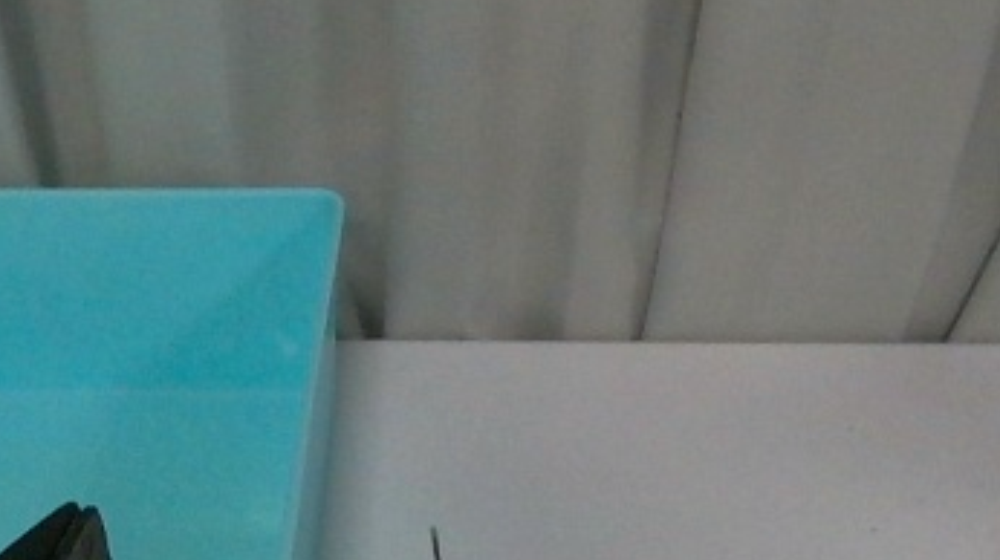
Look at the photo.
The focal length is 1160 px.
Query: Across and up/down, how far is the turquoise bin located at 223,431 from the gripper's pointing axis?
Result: left: 4.2 in; down: 9.4 in
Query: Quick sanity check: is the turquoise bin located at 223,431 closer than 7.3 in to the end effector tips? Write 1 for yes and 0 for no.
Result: 0
